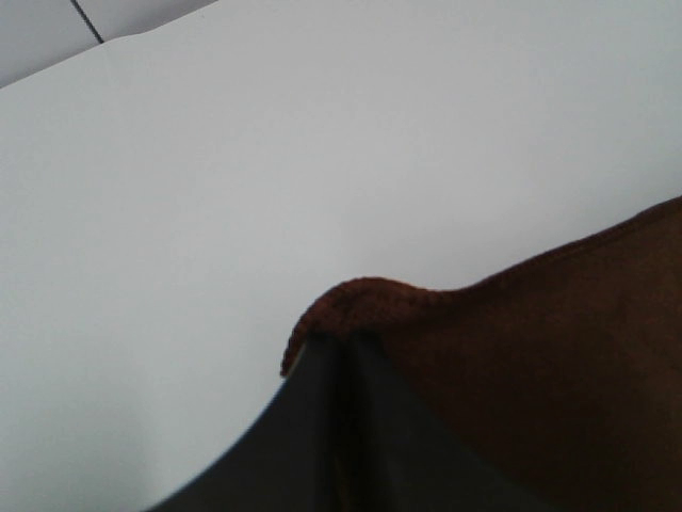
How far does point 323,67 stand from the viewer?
1.606 ft

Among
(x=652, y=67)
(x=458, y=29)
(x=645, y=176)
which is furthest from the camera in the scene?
(x=458, y=29)

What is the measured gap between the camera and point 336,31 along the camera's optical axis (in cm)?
52.7

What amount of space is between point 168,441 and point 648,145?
0.333m

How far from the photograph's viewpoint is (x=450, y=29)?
0.474 m

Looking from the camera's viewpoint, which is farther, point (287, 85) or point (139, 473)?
point (287, 85)

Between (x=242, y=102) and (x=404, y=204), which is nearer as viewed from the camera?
(x=404, y=204)

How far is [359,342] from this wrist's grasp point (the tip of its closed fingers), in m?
0.015

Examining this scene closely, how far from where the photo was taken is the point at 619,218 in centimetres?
30.3

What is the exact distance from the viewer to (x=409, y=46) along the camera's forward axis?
0.475 metres

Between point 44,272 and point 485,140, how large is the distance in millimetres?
343

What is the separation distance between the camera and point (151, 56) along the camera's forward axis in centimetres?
59.9

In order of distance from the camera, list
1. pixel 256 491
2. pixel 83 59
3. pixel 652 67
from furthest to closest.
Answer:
pixel 83 59
pixel 652 67
pixel 256 491

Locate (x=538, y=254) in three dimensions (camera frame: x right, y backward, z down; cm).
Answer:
(11.4, -30.2, 1.2)

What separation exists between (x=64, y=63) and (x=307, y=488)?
71.6cm

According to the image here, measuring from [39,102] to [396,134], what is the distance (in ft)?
1.423

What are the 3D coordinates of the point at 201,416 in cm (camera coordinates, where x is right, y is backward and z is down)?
(-7.5, -29.1, 10.1)

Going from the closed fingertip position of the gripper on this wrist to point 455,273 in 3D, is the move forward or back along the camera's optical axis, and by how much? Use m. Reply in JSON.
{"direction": "forward", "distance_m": 0.188}

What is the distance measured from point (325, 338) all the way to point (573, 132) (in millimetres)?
304

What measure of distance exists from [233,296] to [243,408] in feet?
0.254

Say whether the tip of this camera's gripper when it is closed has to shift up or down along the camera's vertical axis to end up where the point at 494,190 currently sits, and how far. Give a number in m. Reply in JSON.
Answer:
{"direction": "up", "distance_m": 0.059}

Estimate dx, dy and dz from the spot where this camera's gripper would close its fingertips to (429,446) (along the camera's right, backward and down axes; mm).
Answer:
(13, 47, -2)

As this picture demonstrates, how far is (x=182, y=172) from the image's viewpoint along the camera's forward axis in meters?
0.442

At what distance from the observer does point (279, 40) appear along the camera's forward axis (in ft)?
1.790

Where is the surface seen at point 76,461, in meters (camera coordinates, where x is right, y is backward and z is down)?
(-0.145, -0.292, 0.126)

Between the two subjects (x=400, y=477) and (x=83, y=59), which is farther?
(x=83, y=59)

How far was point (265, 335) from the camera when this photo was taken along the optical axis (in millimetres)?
315
